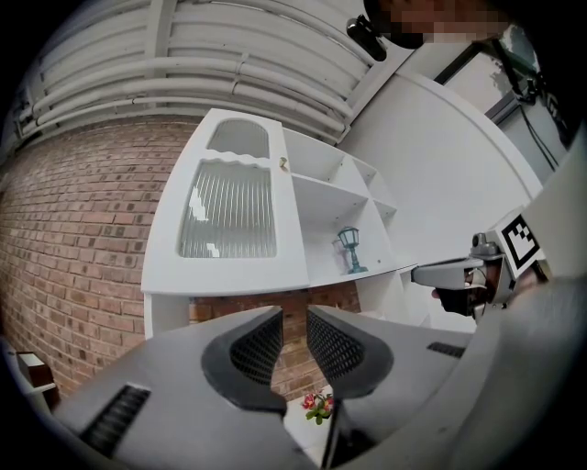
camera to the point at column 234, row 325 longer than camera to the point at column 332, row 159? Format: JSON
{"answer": false}
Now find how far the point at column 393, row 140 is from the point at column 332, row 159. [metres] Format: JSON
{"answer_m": 0.679}
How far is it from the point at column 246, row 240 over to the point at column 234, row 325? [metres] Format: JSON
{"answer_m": 0.198}
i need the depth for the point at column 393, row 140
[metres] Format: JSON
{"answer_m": 0.846}
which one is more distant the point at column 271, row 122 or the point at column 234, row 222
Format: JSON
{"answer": "point at column 271, row 122"}
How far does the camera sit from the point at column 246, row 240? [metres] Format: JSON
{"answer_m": 0.256}
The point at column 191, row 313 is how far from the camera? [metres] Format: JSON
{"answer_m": 0.377}
